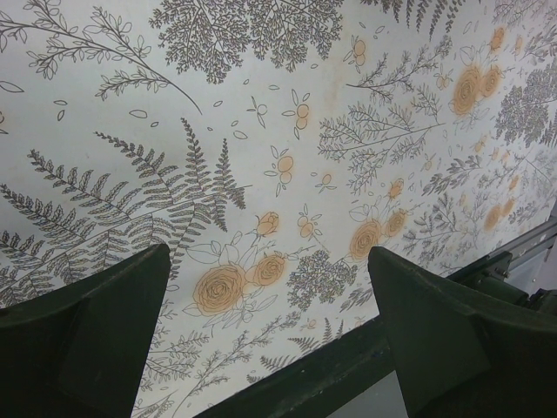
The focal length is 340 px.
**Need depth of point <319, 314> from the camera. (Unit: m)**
Relative to the camera, point <319, 314> sits at a depth of 0.319 m.

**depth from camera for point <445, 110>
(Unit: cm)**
The distance from the camera to point <445, 110> is 31.3 cm.

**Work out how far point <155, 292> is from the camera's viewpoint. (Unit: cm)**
In this image, the depth of point <155, 292> is roughly 13.2 cm.

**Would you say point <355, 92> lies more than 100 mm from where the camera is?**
yes

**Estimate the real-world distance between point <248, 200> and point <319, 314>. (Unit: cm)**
The distance of point <248, 200> from point <319, 314> is about 15.1 cm.

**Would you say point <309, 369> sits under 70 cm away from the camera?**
yes

